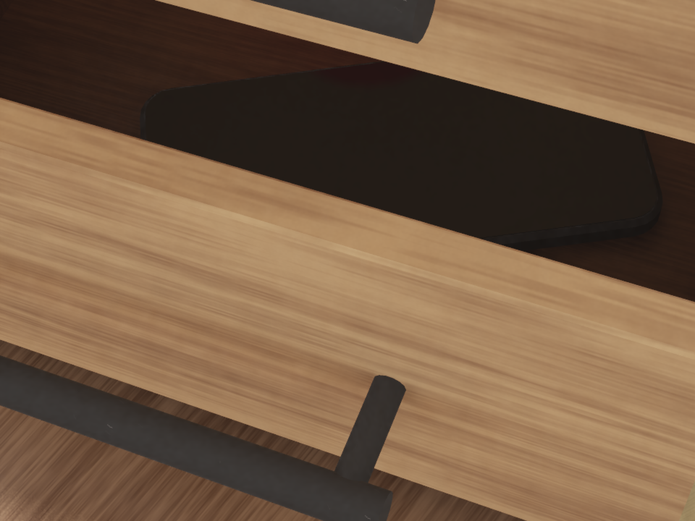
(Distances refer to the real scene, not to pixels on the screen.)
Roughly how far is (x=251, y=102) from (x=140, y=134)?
0.114 feet

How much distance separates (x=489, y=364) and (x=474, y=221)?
0.107m

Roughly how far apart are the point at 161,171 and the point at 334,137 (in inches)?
5.15

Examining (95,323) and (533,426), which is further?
(95,323)

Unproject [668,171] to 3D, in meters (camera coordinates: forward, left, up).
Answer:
(0.402, -0.095, 0.026)

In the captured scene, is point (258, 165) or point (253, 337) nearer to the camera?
point (253, 337)

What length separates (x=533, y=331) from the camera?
0.876 feet

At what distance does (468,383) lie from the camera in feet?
0.975

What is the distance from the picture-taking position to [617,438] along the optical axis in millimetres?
291

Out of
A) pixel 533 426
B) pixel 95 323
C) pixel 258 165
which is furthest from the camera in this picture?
pixel 258 165

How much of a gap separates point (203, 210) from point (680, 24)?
0.102 m

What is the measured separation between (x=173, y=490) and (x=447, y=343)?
0.418 ft

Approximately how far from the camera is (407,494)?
0.376 m

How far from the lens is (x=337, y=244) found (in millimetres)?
270

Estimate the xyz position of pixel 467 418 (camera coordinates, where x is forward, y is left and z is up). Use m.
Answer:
(0.312, -0.027, -0.036)

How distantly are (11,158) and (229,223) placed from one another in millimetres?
51

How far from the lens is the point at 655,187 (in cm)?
39.0

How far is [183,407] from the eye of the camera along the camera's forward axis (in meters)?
0.394

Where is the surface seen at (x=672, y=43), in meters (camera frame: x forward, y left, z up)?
(0.232, -0.055, 0.037)

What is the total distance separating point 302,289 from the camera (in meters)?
0.290

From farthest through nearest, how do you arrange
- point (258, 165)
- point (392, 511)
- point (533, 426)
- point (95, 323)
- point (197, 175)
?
1. point (258, 165)
2. point (392, 511)
3. point (95, 323)
4. point (533, 426)
5. point (197, 175)

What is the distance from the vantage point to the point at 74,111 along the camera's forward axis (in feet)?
1.405

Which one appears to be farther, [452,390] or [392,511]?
[392,511]
